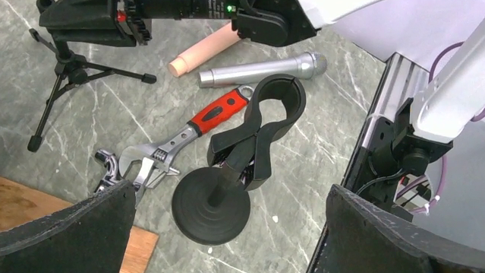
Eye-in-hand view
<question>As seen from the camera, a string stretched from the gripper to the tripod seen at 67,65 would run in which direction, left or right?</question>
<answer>left</answer>
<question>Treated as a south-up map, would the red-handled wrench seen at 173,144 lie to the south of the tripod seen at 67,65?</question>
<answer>no</answer>
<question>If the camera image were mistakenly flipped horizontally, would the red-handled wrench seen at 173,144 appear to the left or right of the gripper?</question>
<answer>right</answer>
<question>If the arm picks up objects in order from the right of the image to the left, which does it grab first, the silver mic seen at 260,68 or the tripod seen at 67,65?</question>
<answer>the silver mic</answer>
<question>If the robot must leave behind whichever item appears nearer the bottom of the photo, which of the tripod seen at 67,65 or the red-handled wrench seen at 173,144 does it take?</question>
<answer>the tripod</answer>
